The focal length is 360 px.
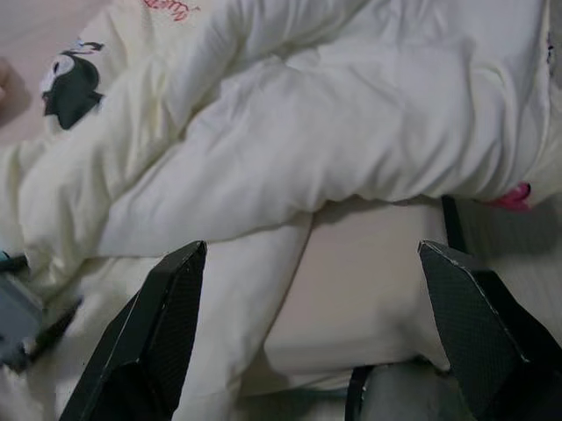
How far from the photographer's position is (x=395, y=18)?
1.147 ft

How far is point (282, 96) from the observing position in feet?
1.017

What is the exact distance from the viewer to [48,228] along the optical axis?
1.056 feet

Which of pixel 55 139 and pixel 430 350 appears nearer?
pixel 430 350

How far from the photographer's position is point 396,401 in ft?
0.911

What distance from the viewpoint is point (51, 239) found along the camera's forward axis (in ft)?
1.065

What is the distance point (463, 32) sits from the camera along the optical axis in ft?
1.174

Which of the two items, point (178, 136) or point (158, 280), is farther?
point (178, 136)

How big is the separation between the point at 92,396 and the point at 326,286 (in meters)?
0.260

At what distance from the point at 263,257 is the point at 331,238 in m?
0.067

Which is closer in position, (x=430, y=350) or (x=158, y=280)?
(x=158, y=280)

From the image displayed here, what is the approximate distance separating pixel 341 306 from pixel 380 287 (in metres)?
0.036

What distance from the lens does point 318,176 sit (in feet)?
0.931

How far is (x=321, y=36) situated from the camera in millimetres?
363

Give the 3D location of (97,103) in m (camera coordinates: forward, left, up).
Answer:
(0.497, 0.252, 0.144)

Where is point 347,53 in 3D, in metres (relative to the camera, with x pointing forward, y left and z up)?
(0.337, -0.064, 0.144)

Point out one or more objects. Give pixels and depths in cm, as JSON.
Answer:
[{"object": "beige mattress", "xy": [368, 289], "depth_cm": 29.5}, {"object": "crumpled cream comforter", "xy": [325, 131], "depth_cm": 28.5}]

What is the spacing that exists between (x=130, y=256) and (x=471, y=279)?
331mm
